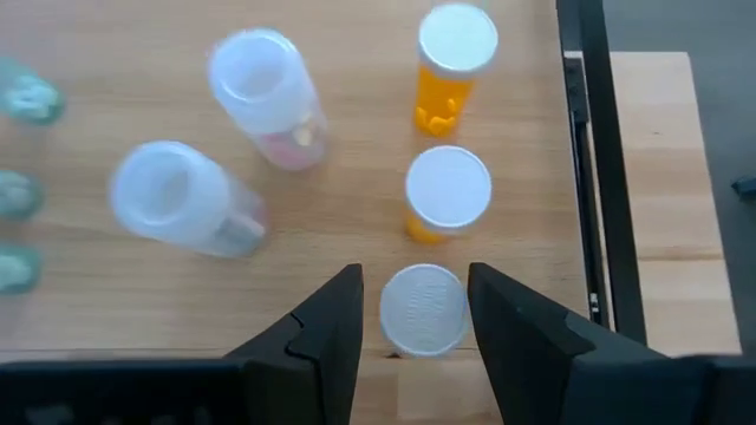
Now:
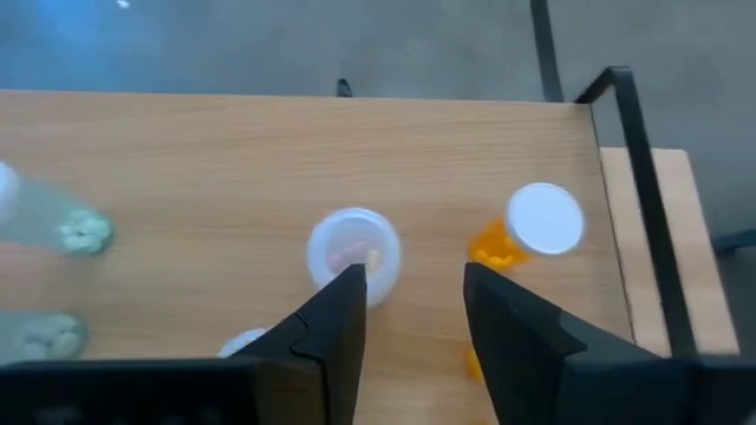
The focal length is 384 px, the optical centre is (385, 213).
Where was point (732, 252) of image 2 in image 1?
[754, 196]
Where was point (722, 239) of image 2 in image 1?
[748, 182]
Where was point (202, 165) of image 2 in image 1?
[146, 38]
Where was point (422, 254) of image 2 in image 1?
[361, 120]
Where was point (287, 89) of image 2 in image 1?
hidden
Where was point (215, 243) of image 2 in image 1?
[158, 112]
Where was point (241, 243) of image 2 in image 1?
[183, 111]
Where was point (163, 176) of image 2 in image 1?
[108, 49]
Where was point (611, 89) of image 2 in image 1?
out of view
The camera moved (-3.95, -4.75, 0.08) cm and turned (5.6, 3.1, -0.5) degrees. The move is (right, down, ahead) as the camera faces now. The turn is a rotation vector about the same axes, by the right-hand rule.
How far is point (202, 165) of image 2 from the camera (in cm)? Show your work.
Match in image 1: (146, 38)
Lens distortion: small
Without the rotation = (146, 38) rotated by (-5.6, -3.1, 0.5) degrees = (128, 74)
Shift in y = 74 - 165 = -91 px
Pixels from centre = 74 - 213 = -139 px
Depth = (focal length · move down - pixels from centre · move ahead) / shift = (384 · (-4.75) - (-139) · 0.08) / (-91) = (-1824 - (-11.12)) / (-91) = -1812.88 / (-91) = 19.9 cm
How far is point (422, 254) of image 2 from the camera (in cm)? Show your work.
Match in image 1: (361, 120)
Lens distortion: small
Without the rotation = (361, 120) rotated by (-5.6, -3.1, 0.5) degrees = (341, 158)
Shift in y = 158 - 254 = -96 px
Pixels from centre = 158 - 213 = -55 px
Depth = (focal length · move down - pixels from centre · move ahead) / shift = (384 · (-4.75) - (-55) · 0.08) / (-96) = (-1824 - (-4.4)) / (-96) = -1819.6 / (-96) = 19.0 cm
